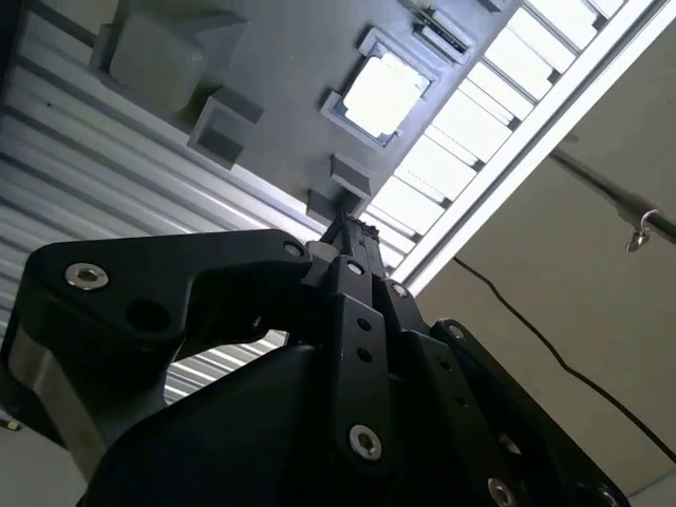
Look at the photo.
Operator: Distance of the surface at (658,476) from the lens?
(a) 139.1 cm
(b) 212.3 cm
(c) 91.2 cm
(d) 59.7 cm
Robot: (b) 212.3 cm
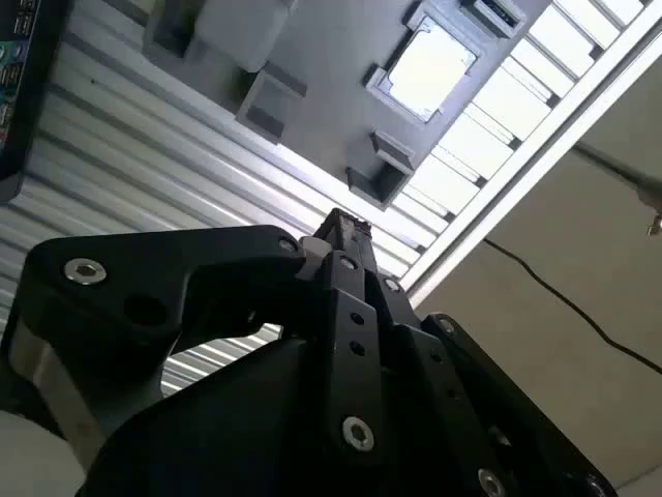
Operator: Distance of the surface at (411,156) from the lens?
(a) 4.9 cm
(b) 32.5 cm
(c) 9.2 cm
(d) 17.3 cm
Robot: (b) 32.5 cm
